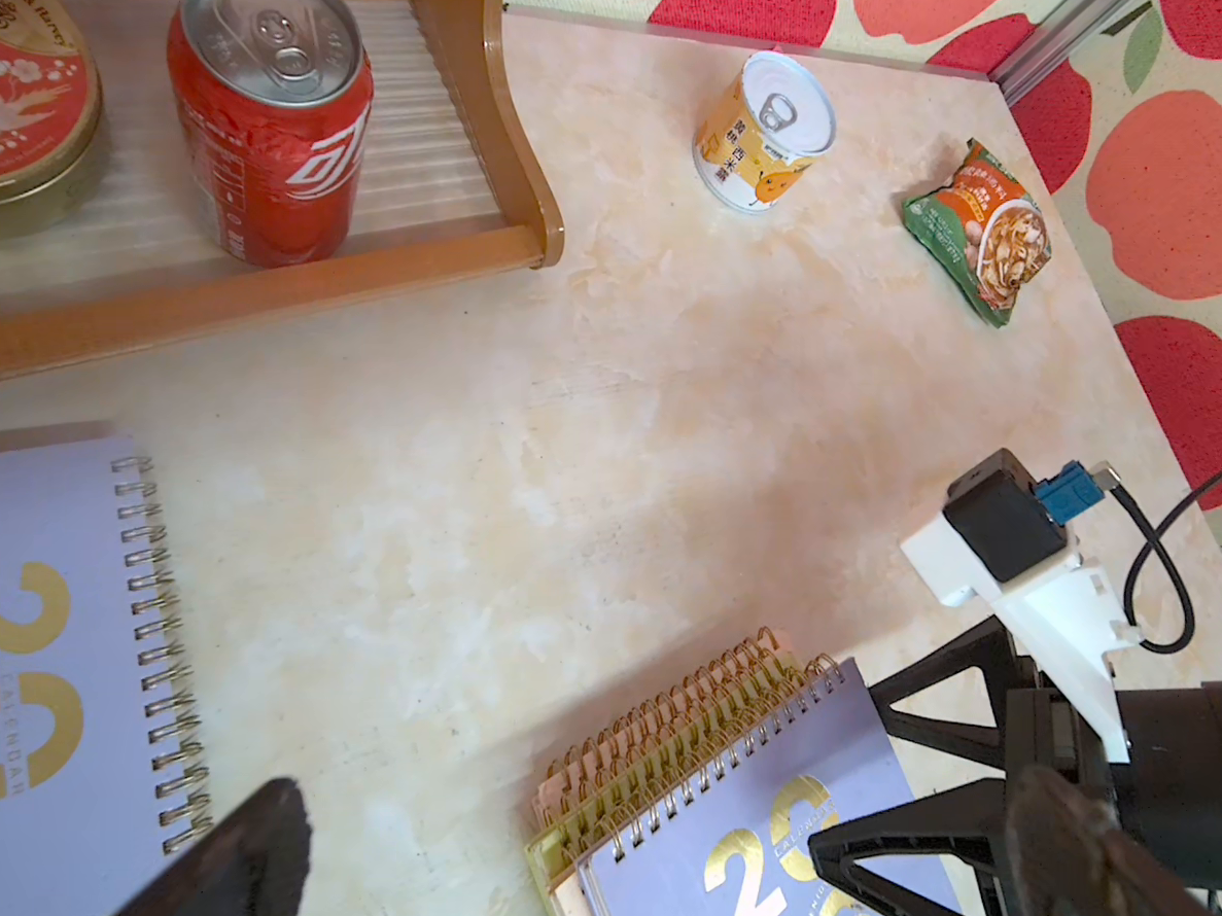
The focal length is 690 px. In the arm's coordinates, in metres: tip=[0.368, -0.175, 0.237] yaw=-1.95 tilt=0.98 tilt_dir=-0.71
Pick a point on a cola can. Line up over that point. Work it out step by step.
Cola can: at (265, 47)
Spot straight below the gripper: (406, 771)
Offset right in the picture ≈ -0.090 m
Offset up in the picture ≈ 0.204 m
Picture right, in the arm's axes = (cos(yaw), sin(yaw)) = (cos(-1.95), sin(-1.95)) = (-0.370, -0.929)
Picture up, in the arm's axes = (-sin(yaw), cos(yaw)) = (0.929, -0.370)
Move = offset right × picture right + offset up × picture up = -0.090 × (-0.370, -0.929) + 0.204 × (0.929, -0.370) = (0.223, 0.008) m
Target = tip + move = (0.368, -0.175) + (0.223, 0.008) = (0.591, -0.167) m
Length of the move = √(0.223² + 0.008²) = 0.223 m
Already lined up (within 0.02 m)? 0.223 ≥ 0.02, so no
